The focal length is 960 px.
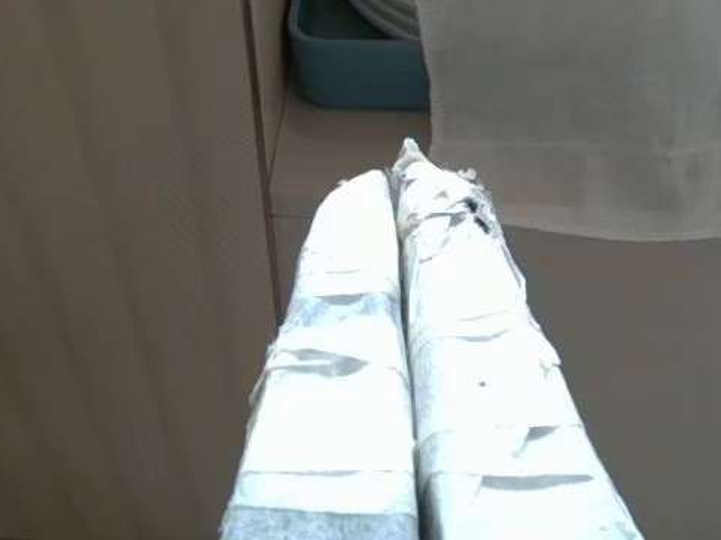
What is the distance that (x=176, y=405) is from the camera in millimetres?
555

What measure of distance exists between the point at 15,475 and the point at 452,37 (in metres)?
0.422

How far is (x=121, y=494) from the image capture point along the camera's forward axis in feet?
2.113

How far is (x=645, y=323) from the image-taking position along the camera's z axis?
1.624 ft

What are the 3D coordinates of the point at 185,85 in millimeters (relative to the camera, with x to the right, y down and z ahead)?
(-70, -74, 376)

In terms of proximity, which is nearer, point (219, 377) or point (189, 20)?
point (189, 20)

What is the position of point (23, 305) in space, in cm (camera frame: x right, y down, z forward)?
(-17.9, 1.9, 49.5)

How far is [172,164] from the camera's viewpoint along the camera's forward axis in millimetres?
410

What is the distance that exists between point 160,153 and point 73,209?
2.36 inches

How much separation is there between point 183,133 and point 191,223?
55 mm

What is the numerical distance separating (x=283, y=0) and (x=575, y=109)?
14.6 centimetres

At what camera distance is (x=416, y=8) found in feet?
1.471

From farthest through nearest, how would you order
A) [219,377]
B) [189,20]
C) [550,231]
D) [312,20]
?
[219,377] → [312,20] → [550,231] → [189,20]

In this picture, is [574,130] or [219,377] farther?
[219,377]

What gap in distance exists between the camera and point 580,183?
42.9 cm

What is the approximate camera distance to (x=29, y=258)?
0.466m

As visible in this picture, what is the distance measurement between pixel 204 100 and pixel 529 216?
150 millimetres

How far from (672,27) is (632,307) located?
0.489 ft

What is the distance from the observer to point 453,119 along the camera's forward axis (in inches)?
17.68

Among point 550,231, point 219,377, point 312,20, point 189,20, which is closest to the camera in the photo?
point 189,20

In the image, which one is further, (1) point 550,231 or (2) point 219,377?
(2) point 219,377

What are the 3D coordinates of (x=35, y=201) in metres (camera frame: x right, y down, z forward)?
(-0.152, -0.032, 0.435)

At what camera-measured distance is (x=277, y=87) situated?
0.449 meters
